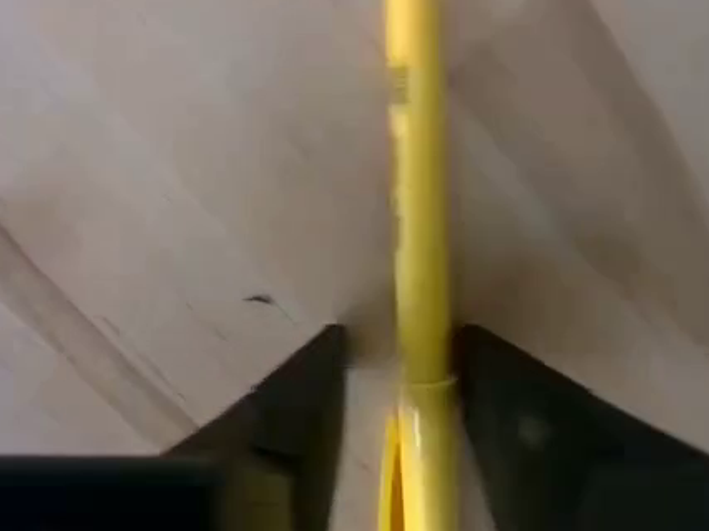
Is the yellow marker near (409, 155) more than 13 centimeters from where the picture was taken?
no
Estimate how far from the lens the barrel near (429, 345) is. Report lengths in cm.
9.2 centimeters
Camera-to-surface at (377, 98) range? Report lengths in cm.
9.2 centimeters
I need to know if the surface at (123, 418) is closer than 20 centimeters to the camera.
yes
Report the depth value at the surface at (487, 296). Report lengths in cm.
9.9 centimeters
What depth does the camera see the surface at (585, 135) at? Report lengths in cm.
9.4 centimeters
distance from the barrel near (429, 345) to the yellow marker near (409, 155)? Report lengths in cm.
3.2 centimeters
